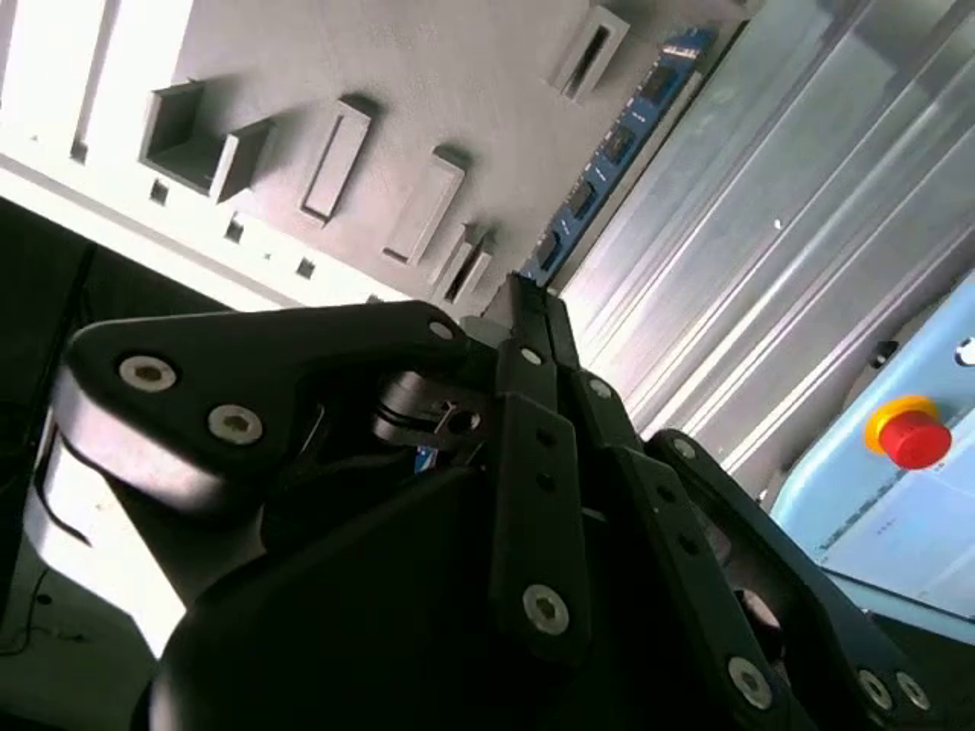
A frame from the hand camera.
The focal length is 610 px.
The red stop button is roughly 0.029 m across.
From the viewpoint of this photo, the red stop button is 0.292 m away.
